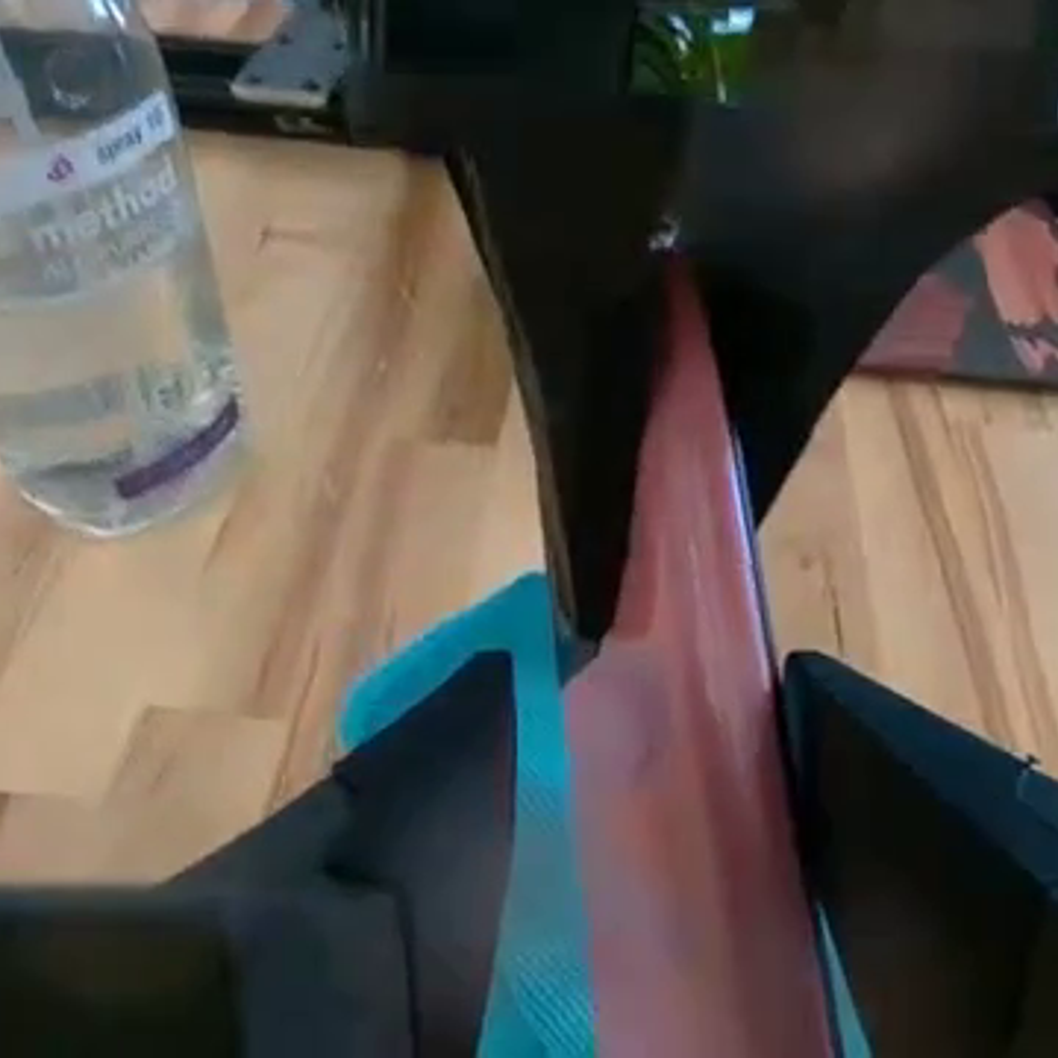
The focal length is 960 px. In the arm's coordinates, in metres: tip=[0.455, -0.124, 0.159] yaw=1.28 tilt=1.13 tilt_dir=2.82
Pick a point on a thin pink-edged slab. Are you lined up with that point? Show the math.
Thin pink-edged slab: pixel (703, 965)
Where the gripper would land if it went straight down: (654, 730)
Gap right in the picture ≈ 0.005 m
Gap up in the picture ≈ -0.024 m
Picture right, in the arm's axes = (cos(yaw), sin(yaw)) = (cos(1.28), sin(1.28)) = (0.287, 0.958)
Picture up, in the arm's axes = (-sin(yaw), cos(yaw)) = (-0.958, 0.287)
Move = gap right × picture right + gap up × picture up = 0.005 × (0.287, 0.958) + (-0.024) × (-0.958, 0.287) = (0.024, -0.002) m
New position = tip + move = (0.455, -0.124) + (0.024, -0.002) = (0.479, -0.126) m
Length of the move = √(0.024² + (-0.002)²) = 0.024 m
Lined up (within 0.02 m)? 0.024 ≥ 0.02, so no
